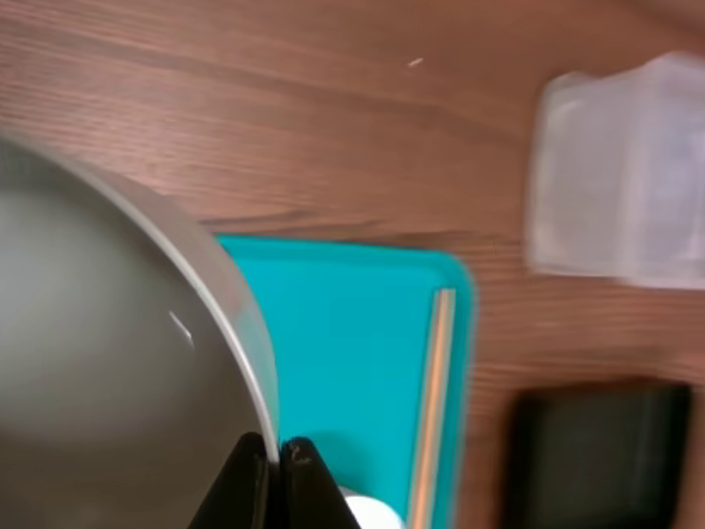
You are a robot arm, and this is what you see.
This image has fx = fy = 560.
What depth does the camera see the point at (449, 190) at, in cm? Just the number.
50.2
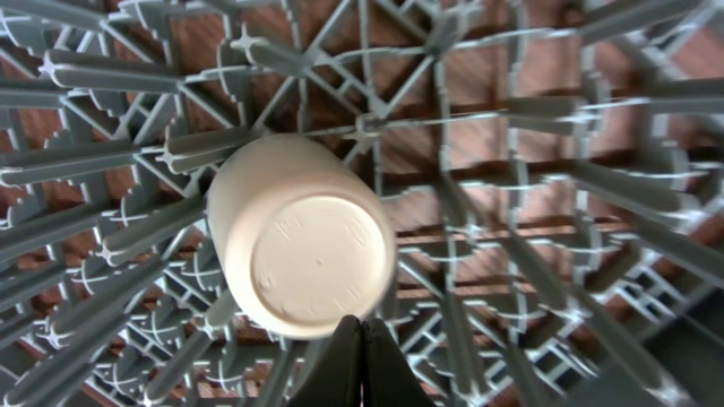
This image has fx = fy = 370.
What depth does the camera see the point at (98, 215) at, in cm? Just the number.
22.9
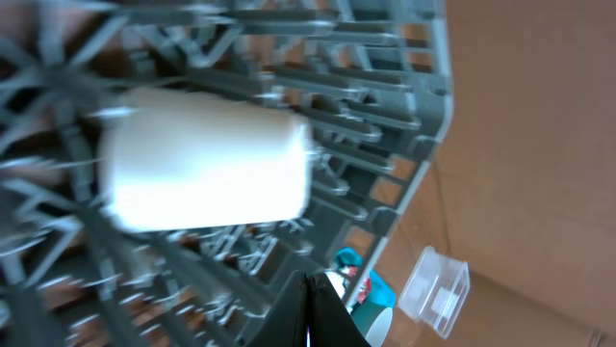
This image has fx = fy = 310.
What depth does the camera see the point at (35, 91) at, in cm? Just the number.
15.3
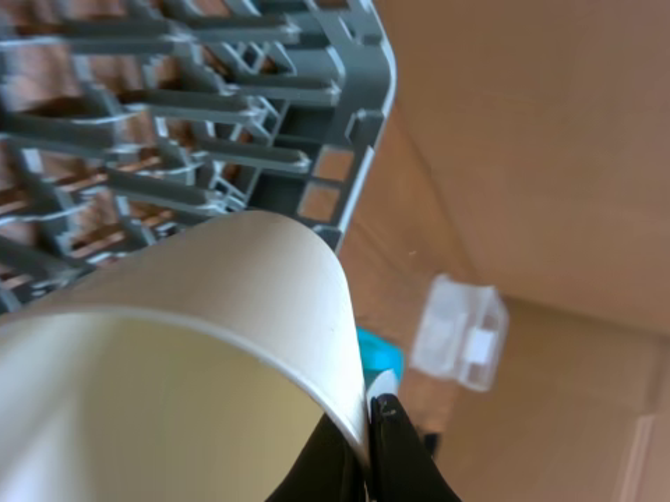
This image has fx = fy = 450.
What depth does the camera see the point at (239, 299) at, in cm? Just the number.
8.4
